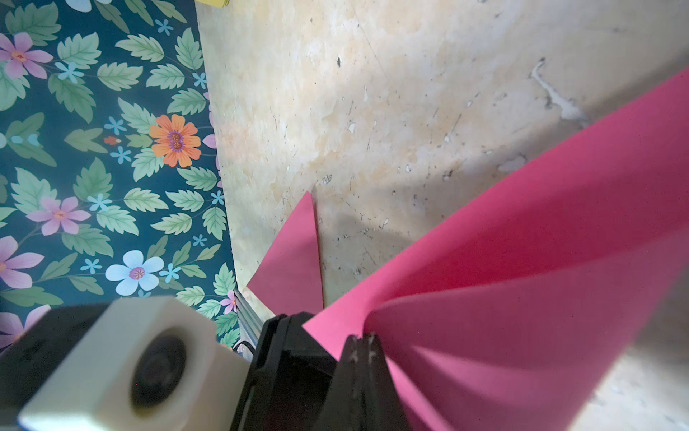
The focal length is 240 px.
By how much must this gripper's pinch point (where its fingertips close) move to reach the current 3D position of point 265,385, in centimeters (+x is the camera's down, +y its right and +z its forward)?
(2.4, -4.2, 1.5)

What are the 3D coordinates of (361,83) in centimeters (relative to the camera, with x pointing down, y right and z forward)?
(-8.1, 0.4, 16.6)

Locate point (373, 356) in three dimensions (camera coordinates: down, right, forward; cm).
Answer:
(4.4, 0.6, 7.8)

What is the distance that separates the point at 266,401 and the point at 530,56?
0.559 ft

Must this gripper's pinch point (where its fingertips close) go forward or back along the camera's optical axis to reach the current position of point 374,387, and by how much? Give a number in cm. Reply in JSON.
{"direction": "back", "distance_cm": 3.1}

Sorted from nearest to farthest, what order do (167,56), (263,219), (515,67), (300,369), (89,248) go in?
(515,67)
(300,369)
(263,219)
(89,248)
(167,56)

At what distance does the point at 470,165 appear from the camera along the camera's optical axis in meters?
0.117

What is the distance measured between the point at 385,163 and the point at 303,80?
0.409 feet

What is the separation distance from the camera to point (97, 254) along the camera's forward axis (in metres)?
0.474

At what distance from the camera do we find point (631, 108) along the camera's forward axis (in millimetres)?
72

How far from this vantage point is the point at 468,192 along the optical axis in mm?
120

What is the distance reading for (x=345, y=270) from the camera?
214mm

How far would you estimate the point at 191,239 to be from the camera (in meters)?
0.574

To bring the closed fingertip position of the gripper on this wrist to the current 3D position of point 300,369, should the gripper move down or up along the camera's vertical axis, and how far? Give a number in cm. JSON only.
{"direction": "down", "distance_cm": 2.3}

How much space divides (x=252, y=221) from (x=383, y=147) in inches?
12.88

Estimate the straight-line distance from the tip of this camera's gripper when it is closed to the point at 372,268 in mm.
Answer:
91

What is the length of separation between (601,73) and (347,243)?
0.168 meters

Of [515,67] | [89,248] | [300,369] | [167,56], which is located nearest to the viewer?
[515,67]

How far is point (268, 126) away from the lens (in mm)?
300

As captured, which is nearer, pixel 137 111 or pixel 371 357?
pixel 371 357

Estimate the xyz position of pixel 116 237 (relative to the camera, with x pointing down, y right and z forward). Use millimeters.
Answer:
(53, -488, 491)

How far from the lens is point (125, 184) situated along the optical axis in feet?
1.603

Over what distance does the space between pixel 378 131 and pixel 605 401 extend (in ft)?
0.513

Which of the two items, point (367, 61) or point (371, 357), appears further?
point (367, 61)

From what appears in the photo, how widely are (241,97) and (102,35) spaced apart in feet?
1.118

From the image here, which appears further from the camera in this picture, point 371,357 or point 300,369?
point 300,369

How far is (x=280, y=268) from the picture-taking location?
250 mm
